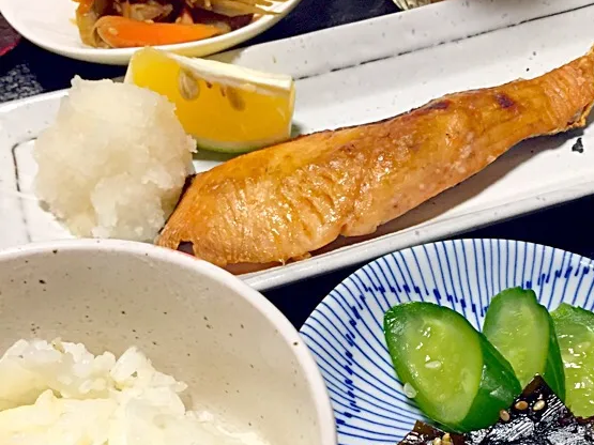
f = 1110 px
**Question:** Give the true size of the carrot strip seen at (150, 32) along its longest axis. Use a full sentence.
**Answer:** At its longest, the carrot strip seen at (150, 32) measures roughly 46 millimetres.

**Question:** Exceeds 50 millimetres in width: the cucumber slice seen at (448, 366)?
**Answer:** no

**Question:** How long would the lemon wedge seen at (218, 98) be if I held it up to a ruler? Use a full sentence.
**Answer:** The longest side of the lemon wedge seen at (218, 98) is approximately 60 millimetres.

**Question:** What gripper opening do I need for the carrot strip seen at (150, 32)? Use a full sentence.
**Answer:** The span of the carrot strip seen at (150, 32) from edge to edge is 9 millimetres.

